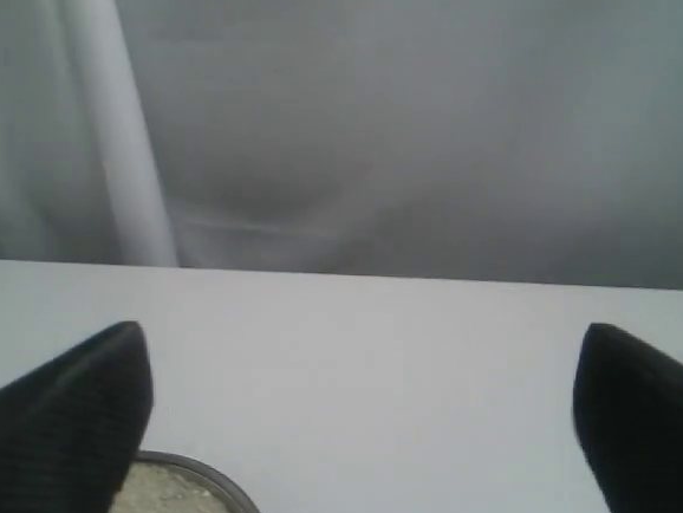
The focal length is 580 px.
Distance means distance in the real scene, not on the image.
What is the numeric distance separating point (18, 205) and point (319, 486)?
2.180 ft

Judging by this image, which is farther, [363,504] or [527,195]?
[527,195]

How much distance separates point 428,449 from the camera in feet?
1.35

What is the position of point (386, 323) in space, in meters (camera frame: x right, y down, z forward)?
(0.043, 0.062, 0.546)

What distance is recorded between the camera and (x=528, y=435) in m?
0.41

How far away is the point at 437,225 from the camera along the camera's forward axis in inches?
27.85

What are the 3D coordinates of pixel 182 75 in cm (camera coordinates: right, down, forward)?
(-18.9, -21.6, 69.2)

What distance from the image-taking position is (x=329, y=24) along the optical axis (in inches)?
24.36

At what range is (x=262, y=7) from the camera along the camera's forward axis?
626 millimetres

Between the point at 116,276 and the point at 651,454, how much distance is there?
668 millimetres

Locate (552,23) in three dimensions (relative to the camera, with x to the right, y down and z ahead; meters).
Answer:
(0.206, -0.228, 0.559)

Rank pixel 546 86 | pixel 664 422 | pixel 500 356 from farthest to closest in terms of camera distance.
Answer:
pixel 546 86 → pixel 500 356 → pixel 664 422

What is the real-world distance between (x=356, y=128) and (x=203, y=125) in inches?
7.69

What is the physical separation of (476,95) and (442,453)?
0.38 meters

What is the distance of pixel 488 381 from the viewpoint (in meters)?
0.47

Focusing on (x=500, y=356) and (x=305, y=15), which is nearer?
(x=500, y=356)

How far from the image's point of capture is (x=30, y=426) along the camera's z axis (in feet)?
0.25

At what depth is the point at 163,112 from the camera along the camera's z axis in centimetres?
72.4

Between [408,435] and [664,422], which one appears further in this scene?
[408,435]

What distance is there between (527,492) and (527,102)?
1.292ft

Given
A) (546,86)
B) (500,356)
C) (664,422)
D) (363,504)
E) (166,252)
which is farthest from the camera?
(166,252)

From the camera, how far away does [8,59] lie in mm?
704

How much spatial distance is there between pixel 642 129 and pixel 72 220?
2.381 ft
